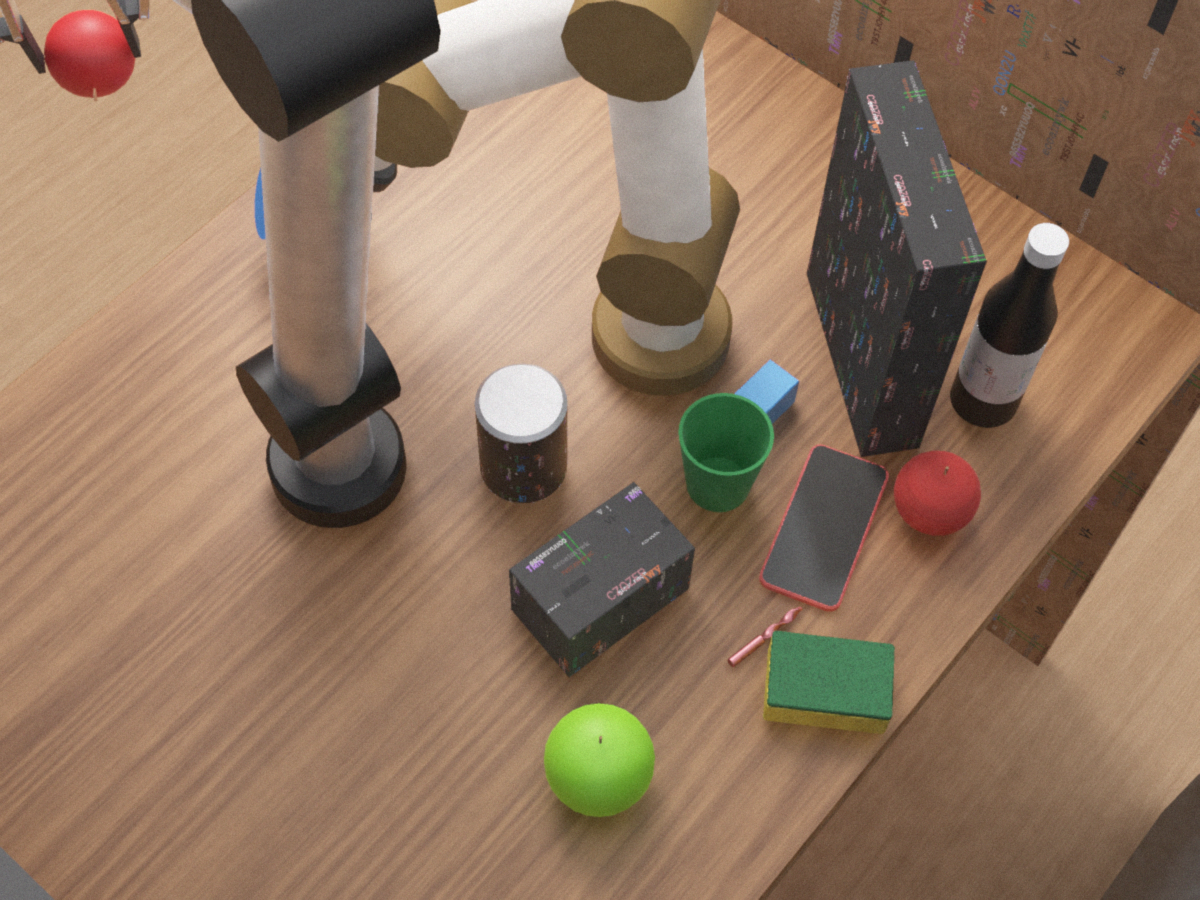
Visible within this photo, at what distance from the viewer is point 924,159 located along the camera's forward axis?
1291 millimetres

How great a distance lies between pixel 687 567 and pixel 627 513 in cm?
6.5

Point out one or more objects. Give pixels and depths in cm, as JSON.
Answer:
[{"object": "box", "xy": [601, 578], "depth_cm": 133.0}, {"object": "cup", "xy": [723, 447], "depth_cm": 145.8}]

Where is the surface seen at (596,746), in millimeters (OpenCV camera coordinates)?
(-3, 217, 1262)

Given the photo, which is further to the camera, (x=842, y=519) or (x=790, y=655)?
(x=842, y=519)

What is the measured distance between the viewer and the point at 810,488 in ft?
4.761

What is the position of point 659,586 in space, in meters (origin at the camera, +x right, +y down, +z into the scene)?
(0.047, 0.107, 1.356)

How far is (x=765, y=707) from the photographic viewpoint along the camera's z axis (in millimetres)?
1340

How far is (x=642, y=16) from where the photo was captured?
3.692 feet

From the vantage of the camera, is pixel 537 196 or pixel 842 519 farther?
pixel 537 196

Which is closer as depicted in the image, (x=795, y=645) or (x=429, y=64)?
(x=429, y=64)

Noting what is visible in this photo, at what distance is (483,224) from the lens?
159.2 cm

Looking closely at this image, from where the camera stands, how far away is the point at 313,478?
1412mm

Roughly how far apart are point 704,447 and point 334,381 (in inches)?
13.61

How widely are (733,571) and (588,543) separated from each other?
0.143 meters

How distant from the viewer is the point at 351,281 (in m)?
1.118

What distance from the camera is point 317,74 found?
2.795 feet

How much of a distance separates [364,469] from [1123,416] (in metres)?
0.657
